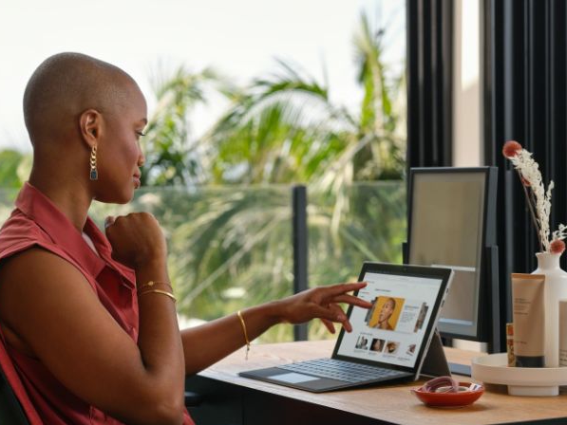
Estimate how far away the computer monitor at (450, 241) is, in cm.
230.7
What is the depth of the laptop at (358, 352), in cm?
209.8
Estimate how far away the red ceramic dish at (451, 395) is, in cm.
181.6
